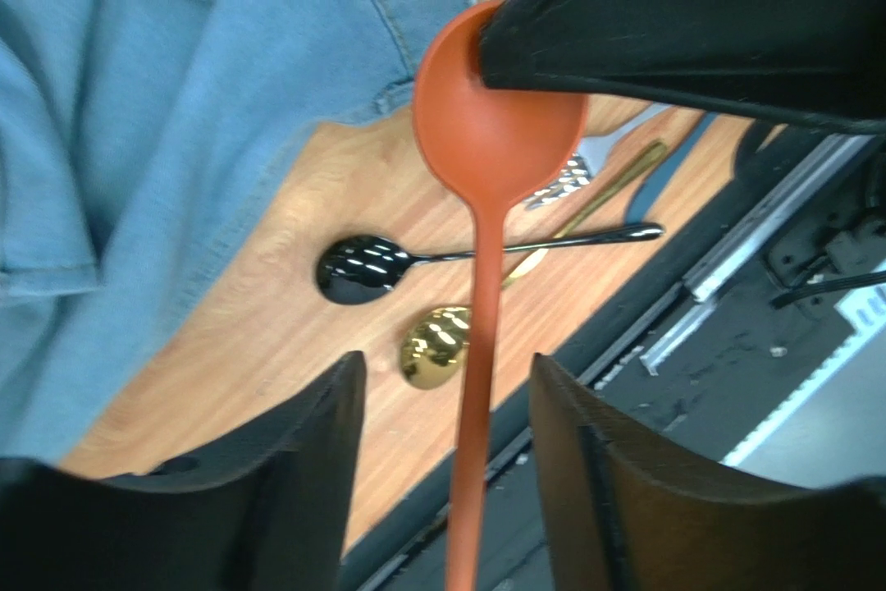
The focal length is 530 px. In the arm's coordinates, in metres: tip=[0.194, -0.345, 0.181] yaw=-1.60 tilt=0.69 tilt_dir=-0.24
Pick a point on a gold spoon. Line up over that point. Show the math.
Gold spoon: at (433, 347)
Going straight down, the gripper lands at: (447, 368)
Error right in the image: about 0.016 m (measured parallel to the ground, though from here the point appears left of the landing spot)
Error up in the image: about -0.039 m (measured parallel to the ground, though from here the point appears above the landing spot)
Image right, in the arm's axes = (cos(yaw), sin(yaw)) = (cos(-1.60), sin(-1.60)) = (-0.029, -1.000)
Image up, in the arm's axes = (-sin(yaw), cos(yaw)) = (1.000, -0.029)
Move = error right * image right + error up * image up = 0.016 * (-0.029, -1.000) + (-0.039) * (1.000, -0.029) = (-0.039, -0.015) m
Target = tip + move = (0.194, -0.345) + (-0.039, -0.015) = (0.155, -0.360) m
Distance to move = sqrt((-0.039)^2 + (-0.015)^2) = 0.042 m
Lined up already (within 0.02 m)? 0.042 >= 0.02, so no
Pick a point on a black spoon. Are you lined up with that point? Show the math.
Black spoon: at (364, 263)
Going straight down, the gripper lands at: (447, 368)
Error right in the image: about -0.021 m
Error up in the image: about 0.009 m
Image right, in the arm's axes = (cos(yaw), sin(yaw)) = (cos(-1.60), sin(-1.60)) = (-0.029, -1.000)
Image up, in the arm's axes = (-sin(yaw), cos(yaw)) = (1.000, -0.029)
Move = error right * image right + error up * image up = -0.021 * (-0.029, -1.000) + 0.009 * (1.000, -0.029) = (0.010, 0.021) m
Target = tip + move = (0.194, -0.345) + (0.010, 0.021) = (0.204, -0.324) m
Distance to move = sqrt(0.010^2 + 0.021^2) = 0.023 m
Lined up (within 0.02 m)? 0.023 >= 0.02, so no
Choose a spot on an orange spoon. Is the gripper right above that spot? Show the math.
Orange spoon: at (499, 136)
Going straight down, the gripper lands at: (447, 368)
Error right in the image: about 0.009 m
Error up in the image: about 0.061 m
Image right, in the arm's axes = (cos(yaw), sin(yaw)) = (cos(-1.60), sin(-1.60)) = (-0.029, -1.000)
Image up, in the arm's axes = (-sin(yaw), cos(yaw)) = (1.000, -0.029)
Move = error right * image right + error up * image up = 0.009 * (-0.029, -1.000) + 0.061 * (1.000, -0.029) = (0.061, -0.011) m
Target = tip + move = (0.194, -0.345) + (0.061, -0.011) = (0.255, -0.356) m
Distance to move = sqrt(0.061^2 + (-0.011)^2) = 0.062 m
Lined up (within 0.02 m)? 0.062 >= 0.02, so no
